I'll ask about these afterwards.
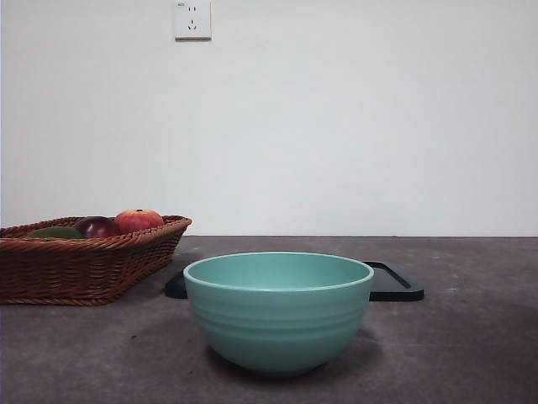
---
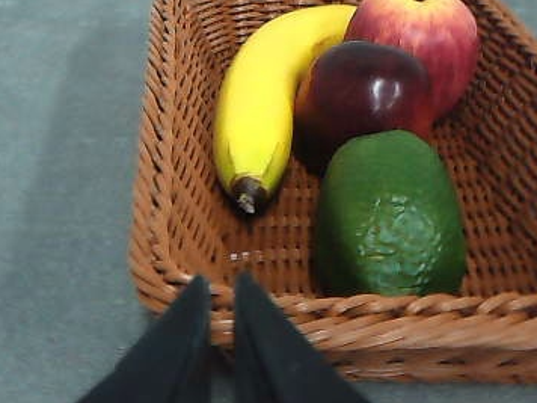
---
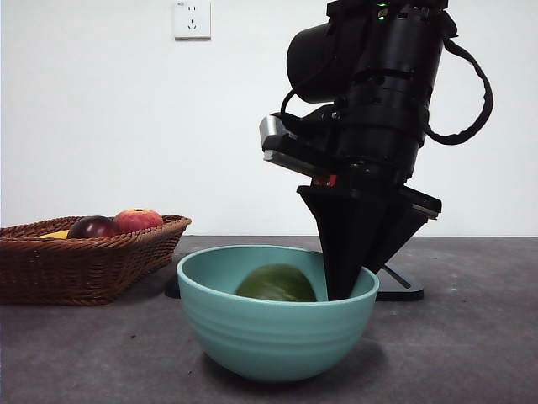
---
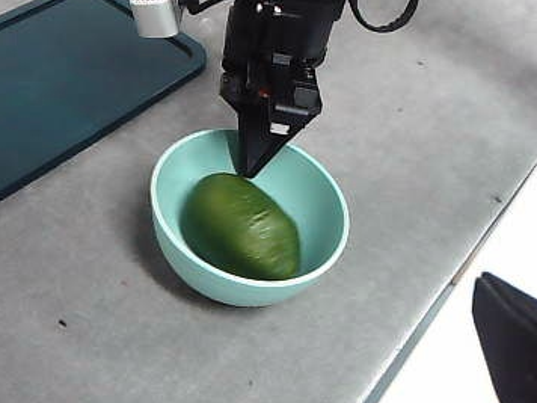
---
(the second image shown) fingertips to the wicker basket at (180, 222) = 11.6 centimetres.
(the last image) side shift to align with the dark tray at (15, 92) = Left 16.1 centimetres.
